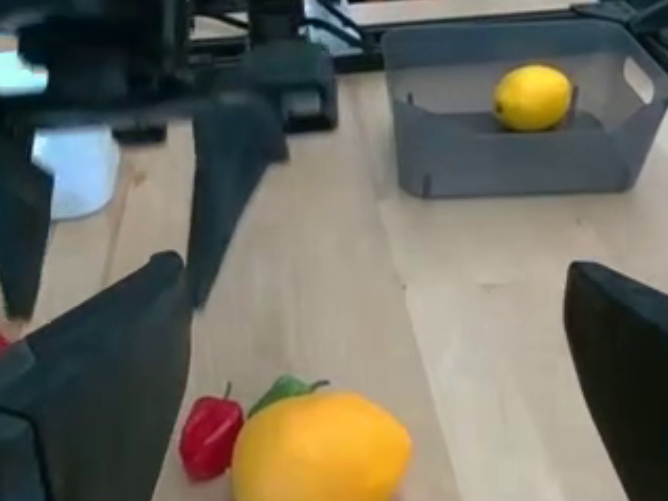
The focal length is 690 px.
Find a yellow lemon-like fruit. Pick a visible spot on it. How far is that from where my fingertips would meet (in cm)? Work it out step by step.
Where the fingertips would meet: at (392, 284), depth ≈ 10.9 cm
Yellow lemon-like fruit: at (324, 447), depth ≈ 28.3 cm
Ahead = object depth - fingertip depth = 28.3 - 10.9 = 17.4 cm
Right of the fingertips ≈ -1.1 cm
Down from the fingertips ≈ 9.7 cm
Total distance = √(ahead² + right² + down²) = √(17.4² + (-1.1)² + 9.7²) = 20.0 cm
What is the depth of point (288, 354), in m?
0.39
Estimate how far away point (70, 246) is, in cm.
47.9
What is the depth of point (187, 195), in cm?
52.4
